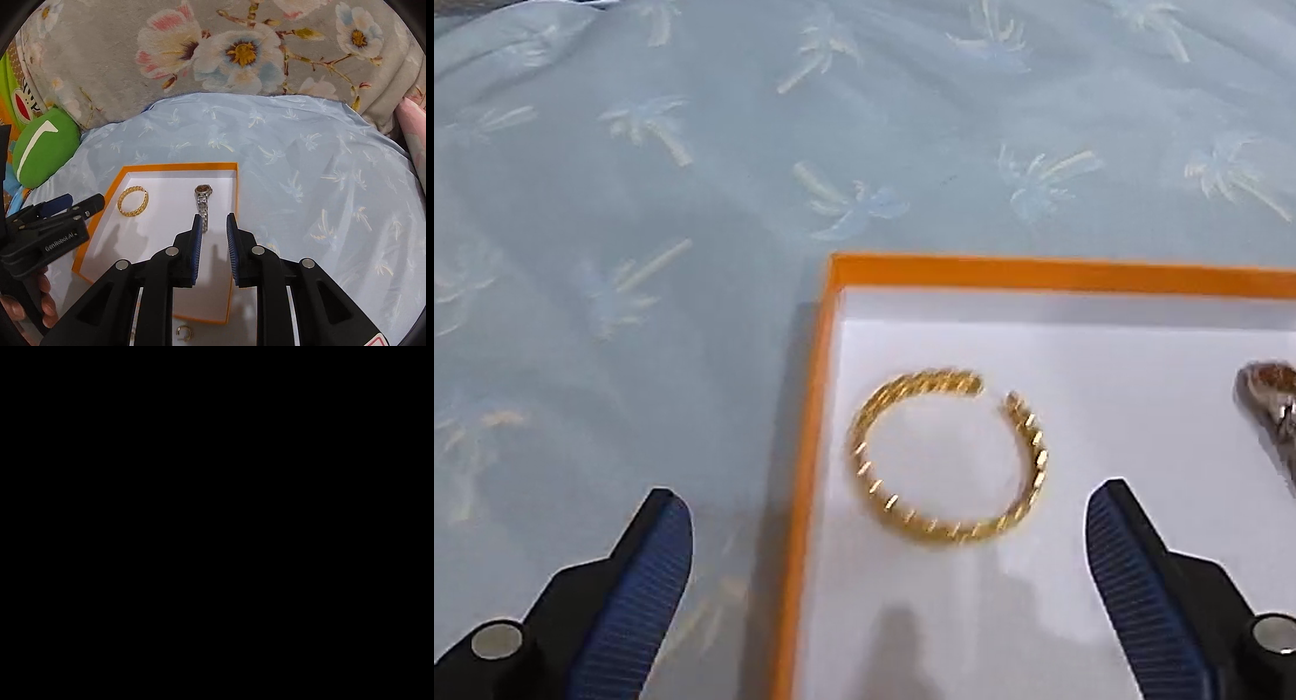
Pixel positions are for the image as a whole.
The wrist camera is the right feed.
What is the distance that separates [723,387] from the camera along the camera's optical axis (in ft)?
0.764

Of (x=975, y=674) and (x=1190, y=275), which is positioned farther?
(x=1190, y=275)

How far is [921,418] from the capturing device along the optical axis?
0.223 m

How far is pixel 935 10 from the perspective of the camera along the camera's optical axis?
320 mm

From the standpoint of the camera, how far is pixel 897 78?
1.027 ft

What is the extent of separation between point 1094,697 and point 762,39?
31.5 centimetres

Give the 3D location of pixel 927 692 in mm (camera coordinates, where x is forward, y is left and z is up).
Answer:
(170, -16, -88)

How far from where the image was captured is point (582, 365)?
237mm

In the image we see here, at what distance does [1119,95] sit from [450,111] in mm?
325

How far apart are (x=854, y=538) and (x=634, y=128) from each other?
0.685ft

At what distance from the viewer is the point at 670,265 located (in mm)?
263

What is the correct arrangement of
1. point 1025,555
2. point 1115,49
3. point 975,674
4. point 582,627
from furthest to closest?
point 1115,49 > point 1025,555 > point 975,674 > point 582,627

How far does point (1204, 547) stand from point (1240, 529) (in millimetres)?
15

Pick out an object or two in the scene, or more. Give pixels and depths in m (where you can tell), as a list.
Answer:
- orange box (1158, 696): 0.080 m
- gold open bangle (949, 454)

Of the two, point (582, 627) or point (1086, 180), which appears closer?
point (582, 627)

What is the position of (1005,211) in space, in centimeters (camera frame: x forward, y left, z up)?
(28.2, -5.6, 5.5)

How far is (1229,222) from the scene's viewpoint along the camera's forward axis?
275 mm

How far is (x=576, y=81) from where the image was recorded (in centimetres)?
31.8
